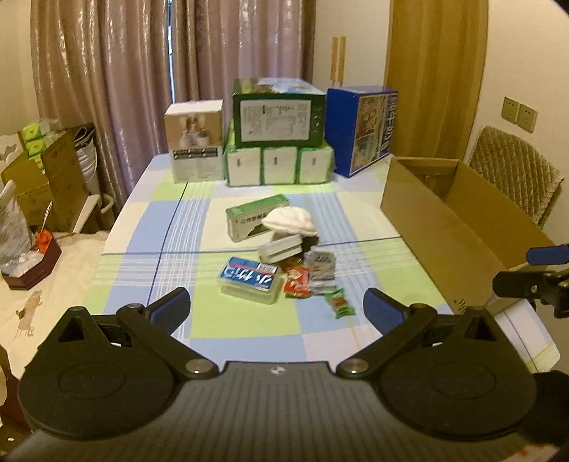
The 3D distance between the surface at x=164, y=257 and the surface at x=236, y=236 comes to 13 centimetres.
Along the camera's viewing axis, the surface at x=89, y=83 is 109 centimetres out.
The depth of the surface at x=356, y=224 is 53 centimetres.
From the lens, the surface at x=164, y=257 is about 43 centimetres away.
